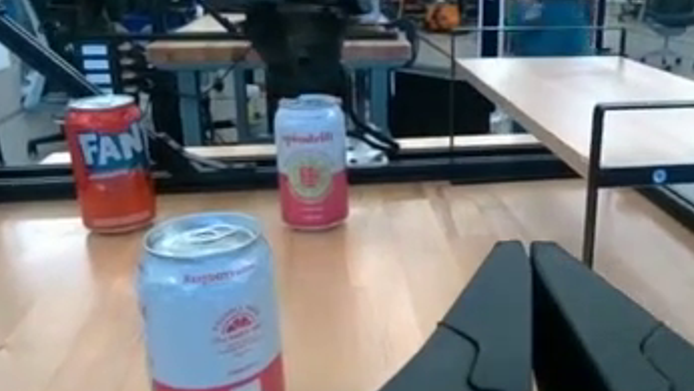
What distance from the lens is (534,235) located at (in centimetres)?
59.9

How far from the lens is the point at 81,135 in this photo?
0.616 meters

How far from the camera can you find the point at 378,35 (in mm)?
2112

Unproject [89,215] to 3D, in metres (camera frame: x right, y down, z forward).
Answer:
(-0.230, 0.017, 0.645)

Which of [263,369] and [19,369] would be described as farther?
[19,369]

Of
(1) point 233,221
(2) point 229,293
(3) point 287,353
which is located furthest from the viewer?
(3) point 287,353

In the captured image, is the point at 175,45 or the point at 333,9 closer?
the point at 333,9

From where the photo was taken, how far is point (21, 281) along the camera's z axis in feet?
1.887

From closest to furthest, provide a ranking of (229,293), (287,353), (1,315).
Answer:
1. (229,293)
2. (287,353)
3. (1,315)

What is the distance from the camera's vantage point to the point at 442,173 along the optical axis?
0.750 metres

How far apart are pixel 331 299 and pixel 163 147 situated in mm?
322

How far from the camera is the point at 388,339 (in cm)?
45.2

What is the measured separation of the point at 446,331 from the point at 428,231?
0.553 metres

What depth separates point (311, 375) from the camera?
423 mm

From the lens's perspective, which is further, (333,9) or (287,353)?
(333,9)

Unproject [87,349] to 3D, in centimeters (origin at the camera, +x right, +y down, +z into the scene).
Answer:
(-16.7, 10.1, 46.9)

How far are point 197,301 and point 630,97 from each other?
1.187 feet

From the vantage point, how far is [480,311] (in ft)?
0.256

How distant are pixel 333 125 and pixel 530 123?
0.715ft

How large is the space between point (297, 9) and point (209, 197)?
26.1 cm

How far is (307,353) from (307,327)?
0.104ft

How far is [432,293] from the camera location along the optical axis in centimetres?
50.8

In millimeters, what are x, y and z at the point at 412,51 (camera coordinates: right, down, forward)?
(224, -489, 2198)
